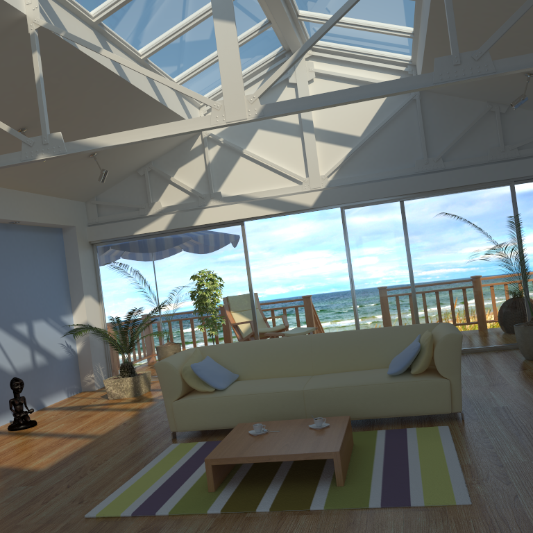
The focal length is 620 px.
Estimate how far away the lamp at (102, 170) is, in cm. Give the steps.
Opposite edges: (93, 153), (104, 182)
Physical size ≈ 36.5 cm
Apparent size = √((104 - 93)² + (182 - 153)²) = 31 px
Distance from the camera = focal length × physical size / apparent size = 620 × 36.5 / 31 = 730.0 cm
